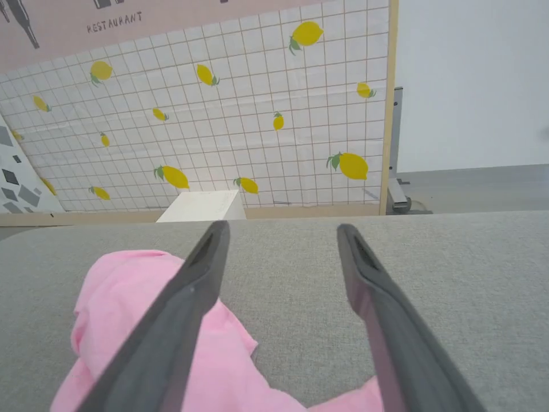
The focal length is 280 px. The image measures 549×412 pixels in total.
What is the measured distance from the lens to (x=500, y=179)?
0.94 metres

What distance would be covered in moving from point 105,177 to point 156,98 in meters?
0.40

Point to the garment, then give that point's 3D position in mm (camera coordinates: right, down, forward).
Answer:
[124, 308], at (-112, 77, 210)

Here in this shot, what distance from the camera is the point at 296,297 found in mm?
267

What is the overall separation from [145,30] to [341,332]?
0.84 metres

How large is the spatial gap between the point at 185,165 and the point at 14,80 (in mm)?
603

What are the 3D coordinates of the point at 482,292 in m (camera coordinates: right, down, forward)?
(0.179, 0.074, 0.241)

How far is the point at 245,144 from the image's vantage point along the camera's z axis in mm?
855

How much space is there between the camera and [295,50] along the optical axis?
0.69 m

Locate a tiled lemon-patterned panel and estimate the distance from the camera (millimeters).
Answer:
(227, 114), 814 millimeters

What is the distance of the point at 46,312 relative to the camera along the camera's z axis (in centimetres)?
30.1

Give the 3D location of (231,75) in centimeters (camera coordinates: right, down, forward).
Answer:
(-11.3, -34.7, 75.1)

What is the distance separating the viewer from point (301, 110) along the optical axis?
0.77 m

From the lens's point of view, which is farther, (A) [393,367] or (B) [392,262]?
(B) [392,262]

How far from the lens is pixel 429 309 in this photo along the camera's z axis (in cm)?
23.5

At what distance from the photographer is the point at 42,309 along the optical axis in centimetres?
30.8

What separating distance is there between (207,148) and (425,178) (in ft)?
2.47

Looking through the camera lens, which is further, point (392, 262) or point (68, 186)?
point (68, 186)

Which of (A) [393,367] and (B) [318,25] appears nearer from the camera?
(A) [393,367]
